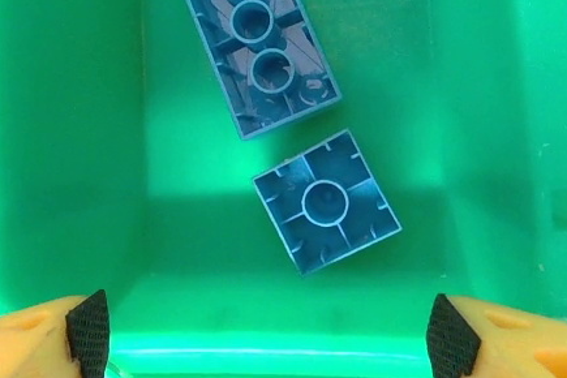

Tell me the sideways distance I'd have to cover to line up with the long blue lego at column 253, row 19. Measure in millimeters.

3 mm to the left

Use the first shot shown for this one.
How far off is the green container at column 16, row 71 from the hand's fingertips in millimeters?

around 75 mm

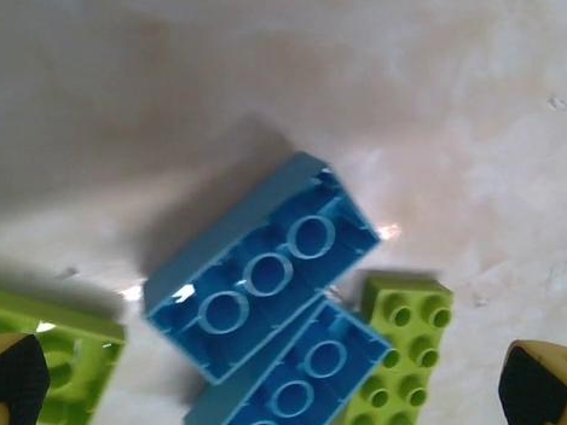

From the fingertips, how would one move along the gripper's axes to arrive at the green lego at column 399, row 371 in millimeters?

47 mm to the right, 64 mm down and 57 mm forward

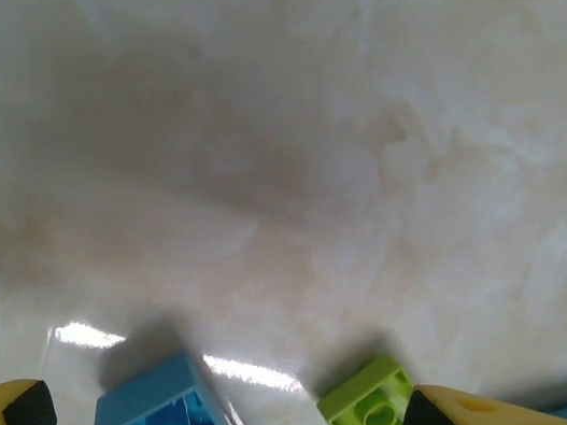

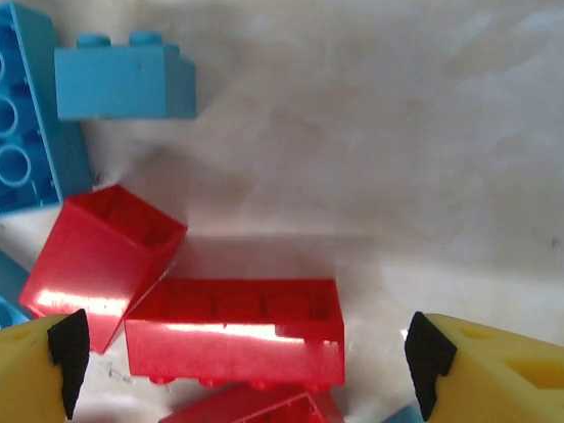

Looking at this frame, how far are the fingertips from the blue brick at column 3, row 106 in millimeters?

around 104 mm

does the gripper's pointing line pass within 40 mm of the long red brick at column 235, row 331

yes

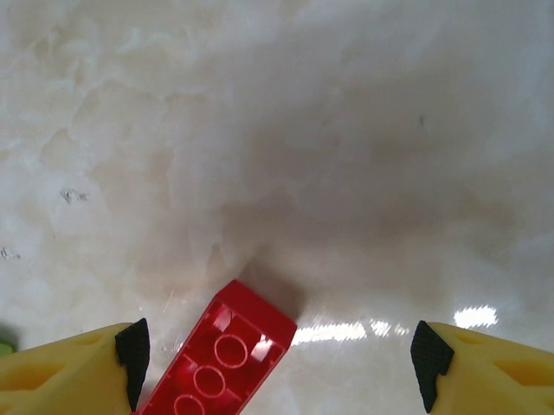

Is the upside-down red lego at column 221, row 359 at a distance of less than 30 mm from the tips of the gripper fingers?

no

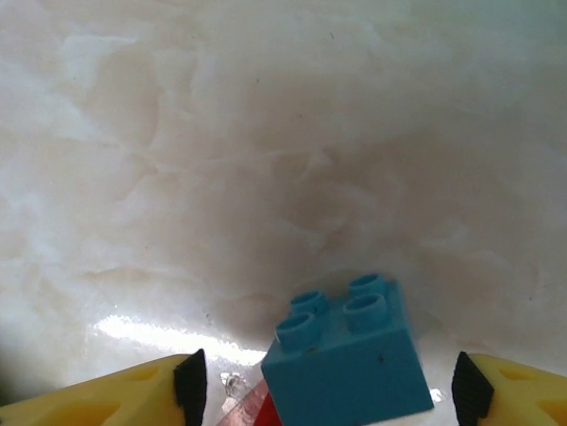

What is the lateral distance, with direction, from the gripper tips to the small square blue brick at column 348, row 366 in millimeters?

4 mm to the right

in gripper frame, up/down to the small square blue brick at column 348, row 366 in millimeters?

11 mm up

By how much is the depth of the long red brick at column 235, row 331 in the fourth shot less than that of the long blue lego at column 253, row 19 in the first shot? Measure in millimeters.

36 mm

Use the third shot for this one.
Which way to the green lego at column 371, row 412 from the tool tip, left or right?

right

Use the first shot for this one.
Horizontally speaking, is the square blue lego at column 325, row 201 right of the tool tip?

yes

